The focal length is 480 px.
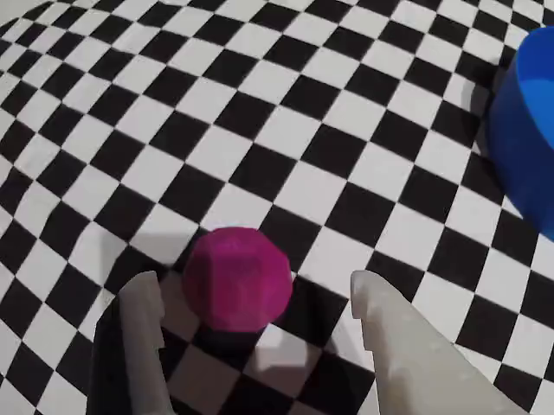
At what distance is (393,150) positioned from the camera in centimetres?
18.6

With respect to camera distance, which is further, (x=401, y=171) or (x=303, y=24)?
(x=303, y=24)

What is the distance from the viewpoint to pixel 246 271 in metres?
0.132

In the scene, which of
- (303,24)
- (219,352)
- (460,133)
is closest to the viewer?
(219,352)

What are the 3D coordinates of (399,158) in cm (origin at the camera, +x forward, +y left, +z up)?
(18.4, -3.5, 1.8)

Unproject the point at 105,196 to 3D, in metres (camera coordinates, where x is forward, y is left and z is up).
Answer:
(0.176, 0.083, 0.003)

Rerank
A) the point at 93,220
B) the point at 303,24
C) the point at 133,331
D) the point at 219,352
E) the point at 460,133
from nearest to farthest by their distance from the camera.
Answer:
the point at 133,331 < the point at 219,352 < the point at 93,220 < the point at 460,133 < the point at 303,24

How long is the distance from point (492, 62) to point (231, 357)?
0.602ft

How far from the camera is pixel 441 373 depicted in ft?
0.244

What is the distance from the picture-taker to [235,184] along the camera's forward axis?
17.9 centimetres

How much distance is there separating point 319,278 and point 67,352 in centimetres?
10.0

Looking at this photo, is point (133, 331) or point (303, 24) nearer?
point (133, 331)

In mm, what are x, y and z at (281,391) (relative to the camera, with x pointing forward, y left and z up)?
(145, 10, -62)

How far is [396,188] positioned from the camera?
0.178 meters

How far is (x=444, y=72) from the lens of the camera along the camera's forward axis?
0.687ft

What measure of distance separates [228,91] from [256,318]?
0.107 m

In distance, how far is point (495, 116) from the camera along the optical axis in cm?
18.1

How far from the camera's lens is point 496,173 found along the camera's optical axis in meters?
0.183

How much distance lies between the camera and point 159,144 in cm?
18.7

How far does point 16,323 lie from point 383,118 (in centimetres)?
17.8

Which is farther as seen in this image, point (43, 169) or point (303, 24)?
point (303, 24)

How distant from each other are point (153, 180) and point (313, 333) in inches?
3.39

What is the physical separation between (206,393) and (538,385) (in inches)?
4.67
